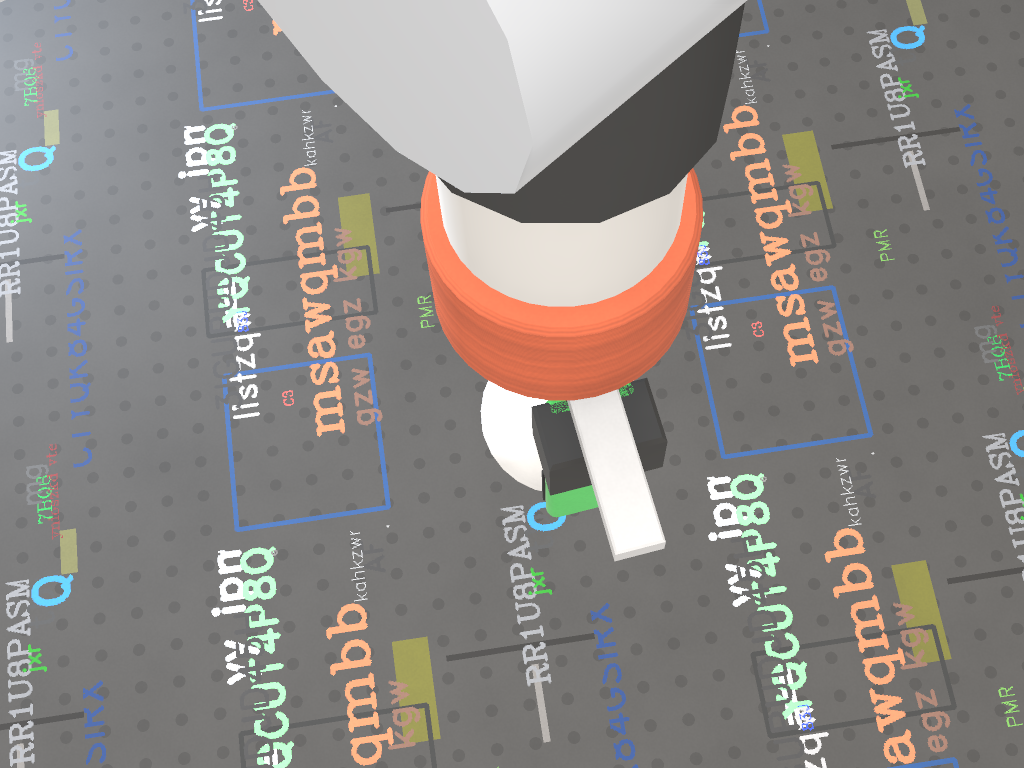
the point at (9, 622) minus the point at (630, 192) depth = 0.263 m
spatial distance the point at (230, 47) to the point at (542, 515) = 0.232 m
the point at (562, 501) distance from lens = 0.384 m
